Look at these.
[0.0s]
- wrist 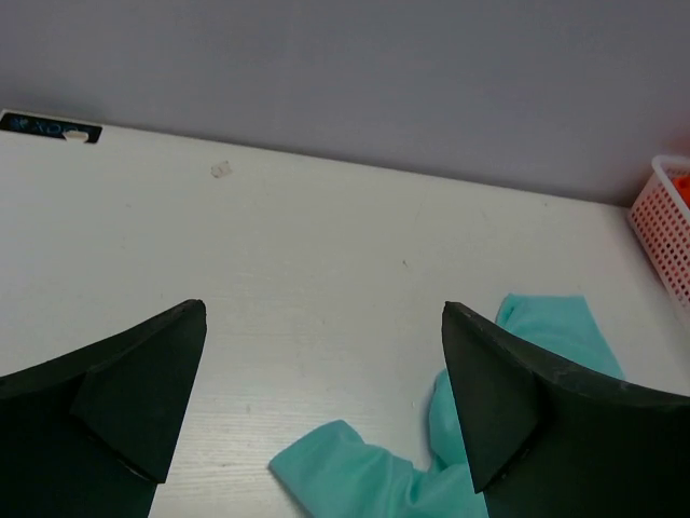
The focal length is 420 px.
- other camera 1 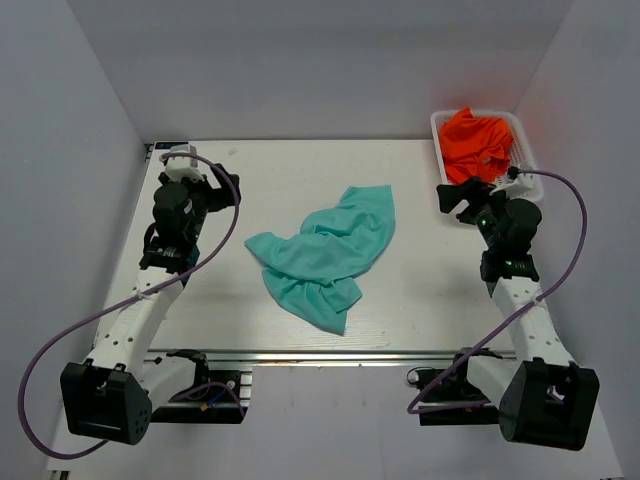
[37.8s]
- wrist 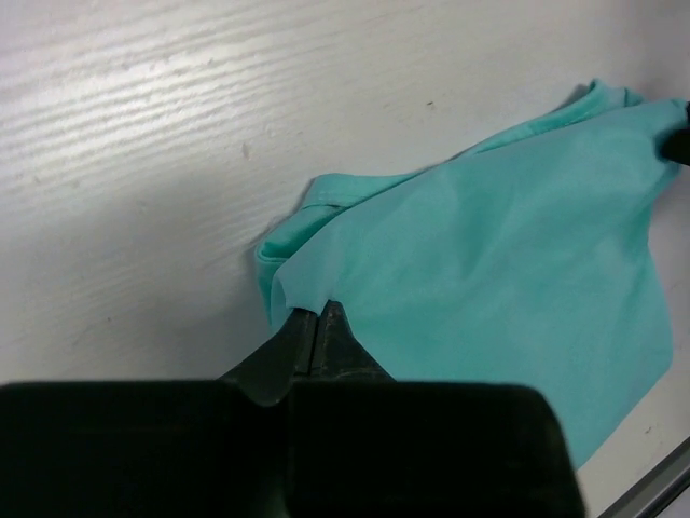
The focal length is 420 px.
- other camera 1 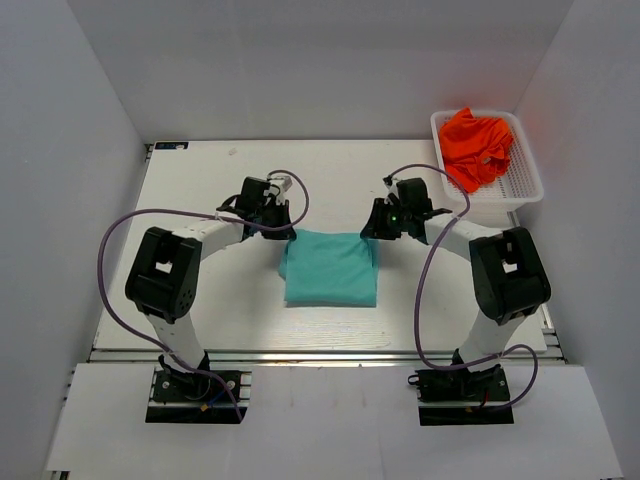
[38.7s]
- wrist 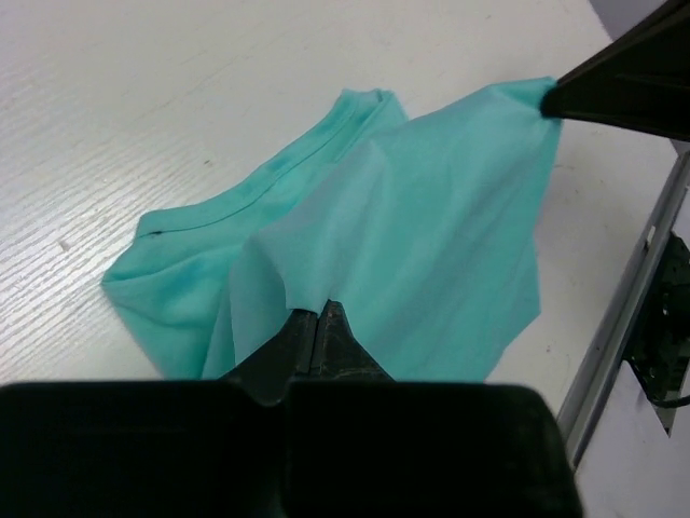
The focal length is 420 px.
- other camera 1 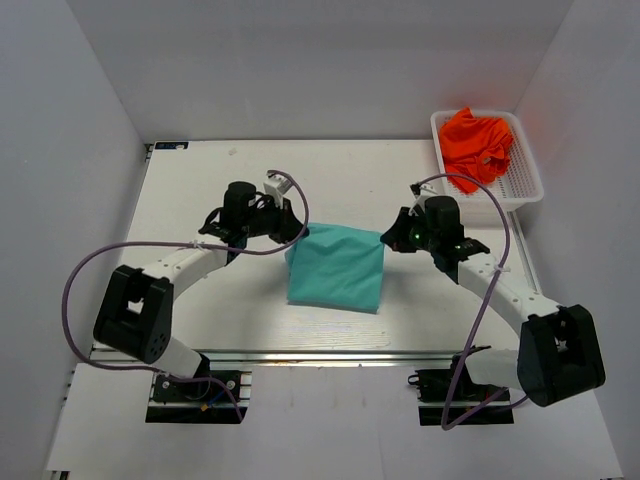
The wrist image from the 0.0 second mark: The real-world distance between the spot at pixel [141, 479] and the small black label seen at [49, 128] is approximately 561 millimetres.
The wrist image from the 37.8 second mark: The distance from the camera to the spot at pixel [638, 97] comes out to 248 millimetres.
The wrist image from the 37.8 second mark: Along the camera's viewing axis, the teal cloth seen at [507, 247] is 202 millimetres out.
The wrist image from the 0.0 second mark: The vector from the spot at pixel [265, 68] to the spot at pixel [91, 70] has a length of 202 millimetres.
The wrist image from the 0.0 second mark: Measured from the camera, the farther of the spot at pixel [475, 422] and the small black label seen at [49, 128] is the small black label seen at [49, 128].
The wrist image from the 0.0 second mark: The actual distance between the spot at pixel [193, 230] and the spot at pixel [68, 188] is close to 149 millimetres.
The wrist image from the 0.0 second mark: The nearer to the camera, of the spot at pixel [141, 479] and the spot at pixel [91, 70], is the spot at pixel [141, 479].
